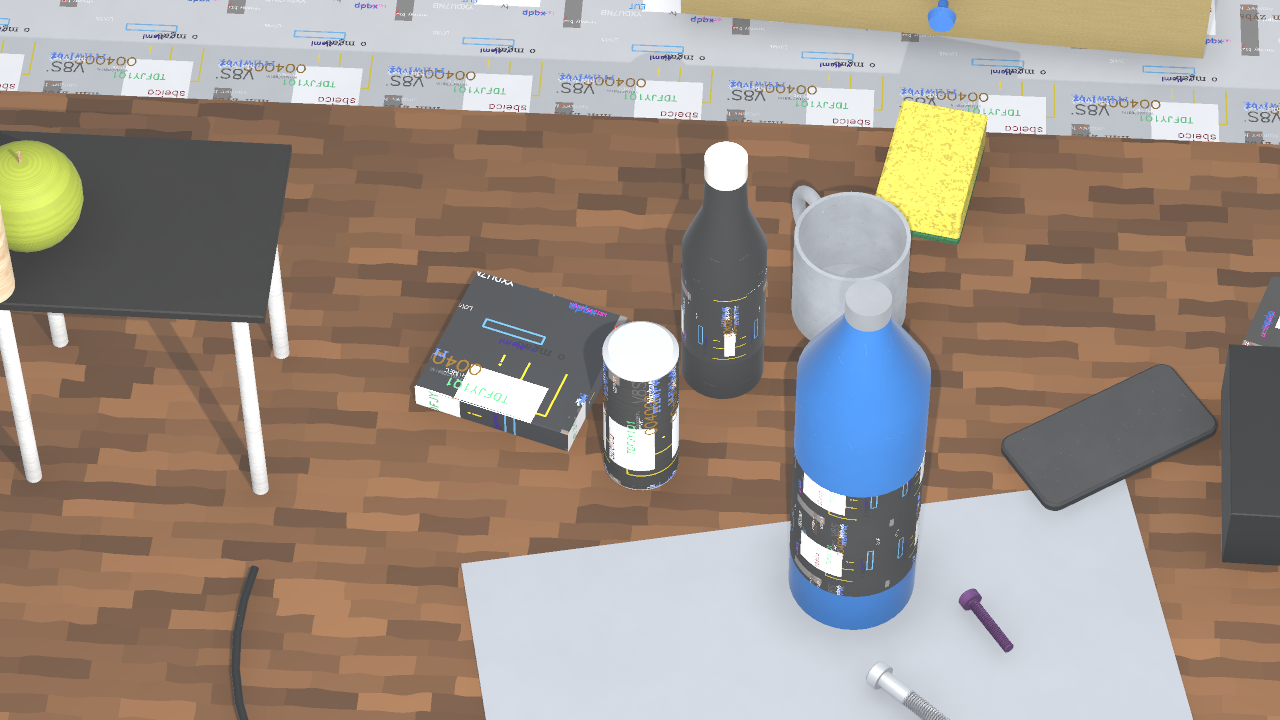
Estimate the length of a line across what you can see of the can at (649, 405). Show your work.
Physical size ≈ 5.2 cm
Opposite edges: (603, 405), (678, 405)
Size in the image = 678 - 603 = 75 px
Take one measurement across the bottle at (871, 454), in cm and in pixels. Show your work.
Physical size ≈ 8.7 cm
Opposite edges: (793, 452), (924, 457)
Size in the image = sqrt((924 - 793)^2 + (457 - 452)^2) = 131 px
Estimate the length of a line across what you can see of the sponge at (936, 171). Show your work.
Physical size ≈ 6.9 cm
Opposite edges: (886, 158), (975, 182)
Size in the image = sqrt((975 - 886)^2 + (182 - 158)^2) = 92 px
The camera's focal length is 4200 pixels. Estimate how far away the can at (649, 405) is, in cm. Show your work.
Distance = focal length * physical size / size in the image = 4200 * 5.2 / 75 = 291.2 cm
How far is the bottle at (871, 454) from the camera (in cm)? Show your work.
Distance = focal length * physical size / size in the image = 4200 * 8.7 / 131 = 278.9 cm
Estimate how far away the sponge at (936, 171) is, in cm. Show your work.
Distance = focal length * physical size / size in the image = 4200 * 6.9 / 92 = 315.0 cm
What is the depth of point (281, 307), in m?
3.014
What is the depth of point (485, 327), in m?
3.048
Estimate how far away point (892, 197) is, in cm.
310.0
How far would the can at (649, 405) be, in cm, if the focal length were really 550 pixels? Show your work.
Distance = focal length * physical size / size in the image = 550 * 5.2 / 75 = 38.1 cm
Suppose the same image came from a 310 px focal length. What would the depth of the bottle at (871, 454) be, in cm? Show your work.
Distance = focal length * physical size / size in the image = 310 * 8.7 / 131 = 20.6 cm
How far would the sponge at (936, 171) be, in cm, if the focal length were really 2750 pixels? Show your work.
Distance = focal length * physical size / size in the image = 2750 * 6.9 / 92 = 206.2 cm
